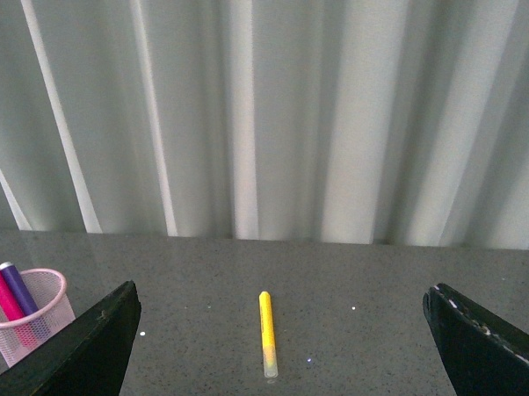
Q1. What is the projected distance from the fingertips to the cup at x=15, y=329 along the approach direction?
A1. 0.169 meters.

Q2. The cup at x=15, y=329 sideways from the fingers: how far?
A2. Left: 0.244 meters.

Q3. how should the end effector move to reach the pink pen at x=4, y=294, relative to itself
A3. Left: 0.277 meters / down: 0.198 meters / forward: 0.210 meters.

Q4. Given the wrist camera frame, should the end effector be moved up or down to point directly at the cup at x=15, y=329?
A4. Down.

